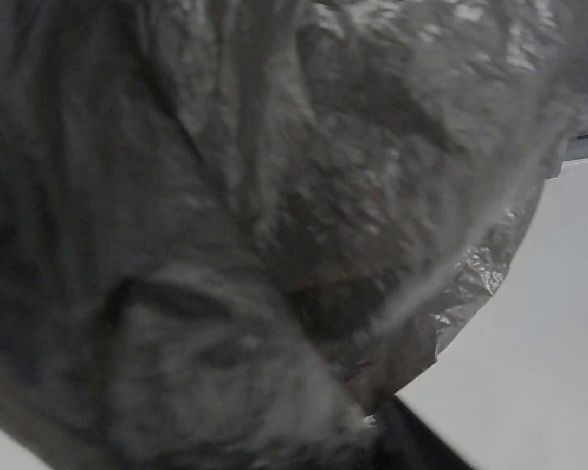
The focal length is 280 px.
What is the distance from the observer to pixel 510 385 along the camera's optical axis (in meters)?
0.42

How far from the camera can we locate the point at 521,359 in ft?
1.48

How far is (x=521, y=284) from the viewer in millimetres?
574

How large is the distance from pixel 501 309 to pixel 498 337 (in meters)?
0.08

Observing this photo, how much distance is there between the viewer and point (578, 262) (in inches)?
21.14

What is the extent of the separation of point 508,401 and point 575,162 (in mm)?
1052

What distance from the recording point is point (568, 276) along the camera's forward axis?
0.53m

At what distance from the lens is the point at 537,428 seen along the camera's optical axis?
0.34 metres

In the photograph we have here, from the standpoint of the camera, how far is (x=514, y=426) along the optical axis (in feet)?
1.20

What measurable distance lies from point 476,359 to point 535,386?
14.4cm

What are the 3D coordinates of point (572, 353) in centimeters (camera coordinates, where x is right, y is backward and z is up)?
(60.0, -40.2, -25.8)

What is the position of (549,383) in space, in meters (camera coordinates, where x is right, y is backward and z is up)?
(0.517, -0.388, -0.305)

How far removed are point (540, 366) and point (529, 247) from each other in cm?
36.4

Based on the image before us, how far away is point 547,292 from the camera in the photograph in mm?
527

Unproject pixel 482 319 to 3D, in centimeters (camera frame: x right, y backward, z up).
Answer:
(43.9, -55.3, -19.8)

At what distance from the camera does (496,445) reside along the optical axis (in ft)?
1.17
